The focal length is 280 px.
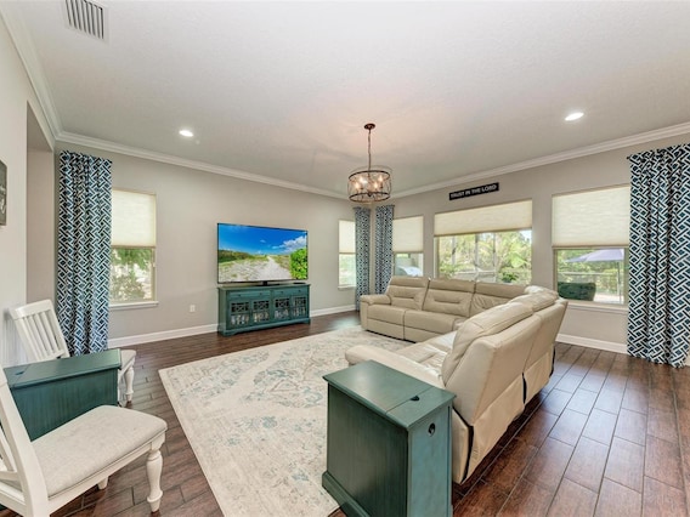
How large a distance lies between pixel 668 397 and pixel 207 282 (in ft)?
18.6

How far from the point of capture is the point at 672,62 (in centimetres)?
239

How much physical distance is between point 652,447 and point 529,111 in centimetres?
300

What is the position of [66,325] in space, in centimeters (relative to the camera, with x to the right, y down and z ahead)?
(-343, 83, 322)

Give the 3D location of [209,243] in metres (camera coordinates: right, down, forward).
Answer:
(-2.31, -0.25, 4.59)

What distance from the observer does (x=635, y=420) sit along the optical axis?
92.7 inches

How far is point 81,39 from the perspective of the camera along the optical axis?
1.89 m

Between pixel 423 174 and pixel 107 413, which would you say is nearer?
pixel 107 413

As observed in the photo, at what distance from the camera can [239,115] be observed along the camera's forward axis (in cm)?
297

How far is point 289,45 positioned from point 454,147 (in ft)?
8.98

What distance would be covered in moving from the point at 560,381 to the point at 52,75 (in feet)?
18.4

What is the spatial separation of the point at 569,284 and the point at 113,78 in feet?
20.1

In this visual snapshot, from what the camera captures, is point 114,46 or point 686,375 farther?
point 686,375

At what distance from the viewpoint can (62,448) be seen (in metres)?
1.15

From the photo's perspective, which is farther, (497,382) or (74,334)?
(74,334)

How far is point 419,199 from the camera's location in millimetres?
6181

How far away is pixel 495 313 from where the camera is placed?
1.71 m

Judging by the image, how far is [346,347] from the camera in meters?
3.92

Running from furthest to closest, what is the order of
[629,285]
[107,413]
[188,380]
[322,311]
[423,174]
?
[322,311]
[423,174]
[629,285]
[188,380]
[107,413]

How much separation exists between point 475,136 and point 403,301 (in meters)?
2.64

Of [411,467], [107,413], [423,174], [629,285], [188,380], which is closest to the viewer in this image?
[411,467]

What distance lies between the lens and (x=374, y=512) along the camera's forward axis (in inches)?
51.0

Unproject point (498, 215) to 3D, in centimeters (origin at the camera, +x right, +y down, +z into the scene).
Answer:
(266, -75, 509)
